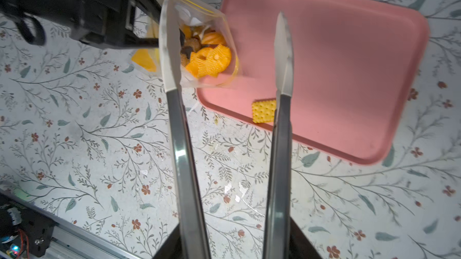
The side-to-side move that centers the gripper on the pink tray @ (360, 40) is 18.2 cm to the right.
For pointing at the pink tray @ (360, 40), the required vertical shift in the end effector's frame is up.
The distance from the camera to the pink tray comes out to 26.2 cm.
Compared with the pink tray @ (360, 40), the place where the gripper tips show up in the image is lower.
